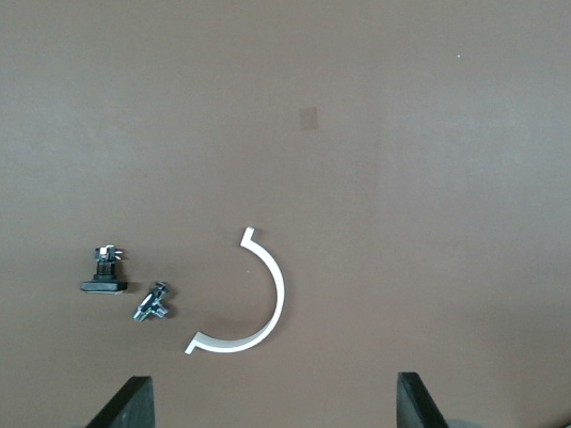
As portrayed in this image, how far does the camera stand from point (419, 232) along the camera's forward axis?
559mm

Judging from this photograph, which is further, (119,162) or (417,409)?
(119,162)

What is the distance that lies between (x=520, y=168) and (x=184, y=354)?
533 millimetres

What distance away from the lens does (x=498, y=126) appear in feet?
1.787

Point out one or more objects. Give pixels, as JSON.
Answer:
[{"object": "white C-shaped ring", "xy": [263, 318]}]

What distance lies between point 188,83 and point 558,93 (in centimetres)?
49.5

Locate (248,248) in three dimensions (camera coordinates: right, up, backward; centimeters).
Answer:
(-5.0, -4.6, -56.2)

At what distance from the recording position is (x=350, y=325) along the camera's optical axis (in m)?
0.571

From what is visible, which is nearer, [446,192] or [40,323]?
[446,192]

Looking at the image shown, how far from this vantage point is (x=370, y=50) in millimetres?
548

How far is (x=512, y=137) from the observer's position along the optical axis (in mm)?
545

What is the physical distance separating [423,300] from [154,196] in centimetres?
39.8

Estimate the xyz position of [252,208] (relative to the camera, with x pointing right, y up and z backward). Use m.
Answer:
(-0.045, 0.007, -0.569)

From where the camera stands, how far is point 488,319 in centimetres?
56.0

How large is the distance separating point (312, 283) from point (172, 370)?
237 millimetres

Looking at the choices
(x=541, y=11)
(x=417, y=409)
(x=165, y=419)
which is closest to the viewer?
(x=417, y=409)

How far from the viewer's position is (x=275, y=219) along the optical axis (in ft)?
1.863

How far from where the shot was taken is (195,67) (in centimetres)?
56.2
